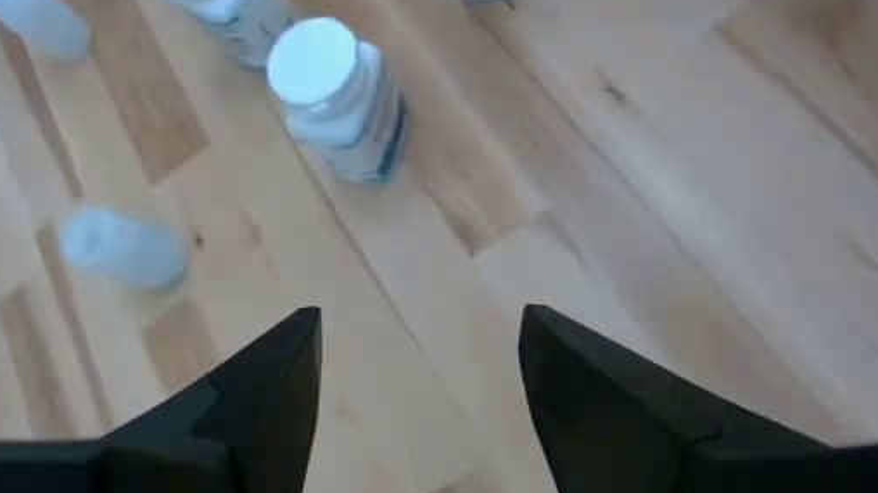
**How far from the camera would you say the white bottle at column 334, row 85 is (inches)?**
I'd say 8.8in.

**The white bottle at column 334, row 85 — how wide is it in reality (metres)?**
Looks like 0.052m.

